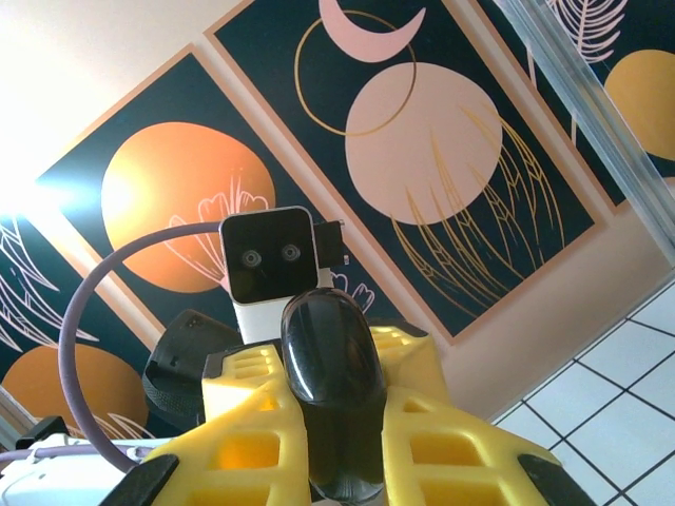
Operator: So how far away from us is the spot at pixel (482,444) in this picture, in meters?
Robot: around 0.066 meters
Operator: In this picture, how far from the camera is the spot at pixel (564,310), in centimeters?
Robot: around 70.7 centimeters
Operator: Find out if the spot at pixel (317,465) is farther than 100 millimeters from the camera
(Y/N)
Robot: N
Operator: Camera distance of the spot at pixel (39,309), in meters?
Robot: around 0.645 meters
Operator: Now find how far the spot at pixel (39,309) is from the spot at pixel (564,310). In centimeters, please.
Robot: around 85.7 centimeters
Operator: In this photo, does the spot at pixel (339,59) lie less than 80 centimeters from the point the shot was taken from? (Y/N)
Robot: Y
